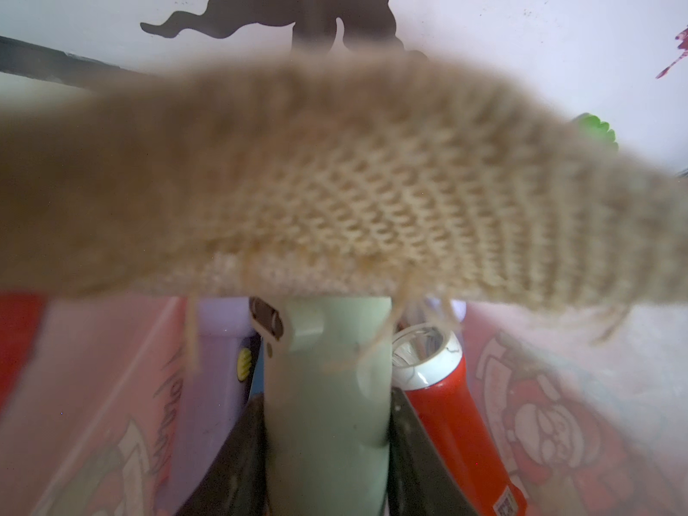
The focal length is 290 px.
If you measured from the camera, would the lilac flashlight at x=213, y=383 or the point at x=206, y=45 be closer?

The lilac flashlight at x=213, y=383

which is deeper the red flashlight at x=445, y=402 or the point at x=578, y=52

The point at x=578, y=52

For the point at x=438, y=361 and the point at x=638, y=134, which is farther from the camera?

The point at x=638, y=134

